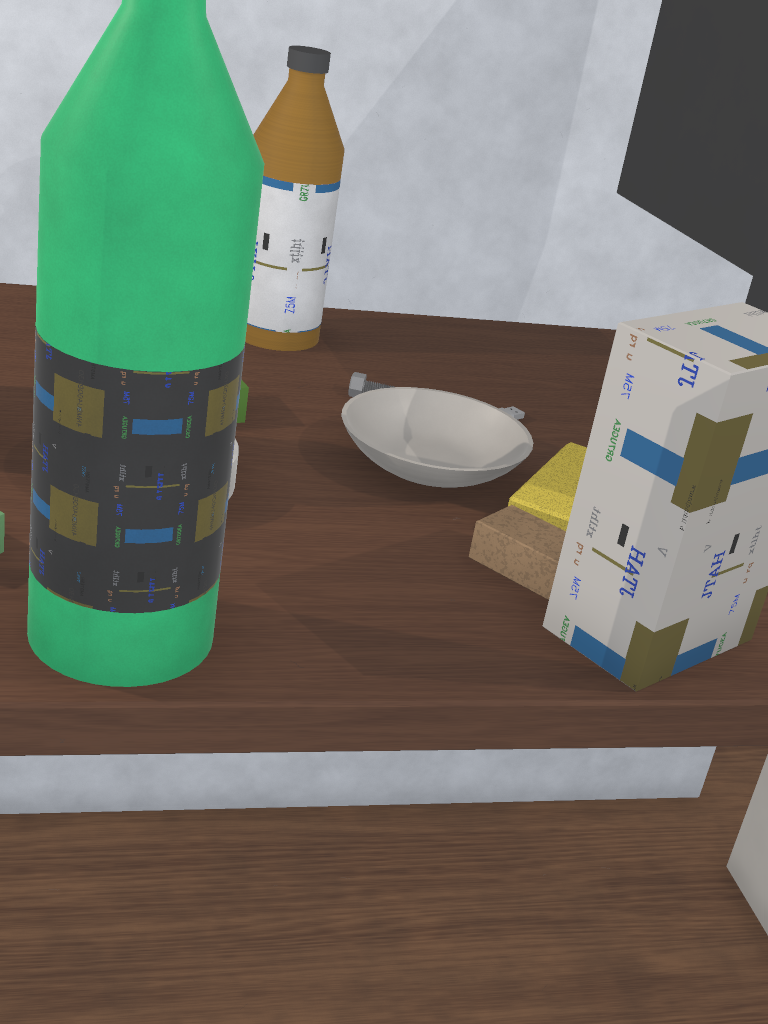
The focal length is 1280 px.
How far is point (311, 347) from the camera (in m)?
0.995
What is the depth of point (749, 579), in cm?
66.7
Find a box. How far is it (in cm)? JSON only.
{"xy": [519, 548], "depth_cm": 71.1}
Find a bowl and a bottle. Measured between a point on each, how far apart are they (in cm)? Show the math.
Bowl: at (436, 436), depth ≈ 86.8 cm
Bottle: at (295, 208), depth ≈ 92.8 cm
Offset in the image plane ≈ 19.6 cm
Depth offset = 92.8 - 86.8 = 6.0 cm
Straight-line distance = sqrt(offset in the image plane^2 + depth offset^2) = sqrt(19.6^2 + 6.0^2) = 20.5 cm
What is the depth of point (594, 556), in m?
0.644
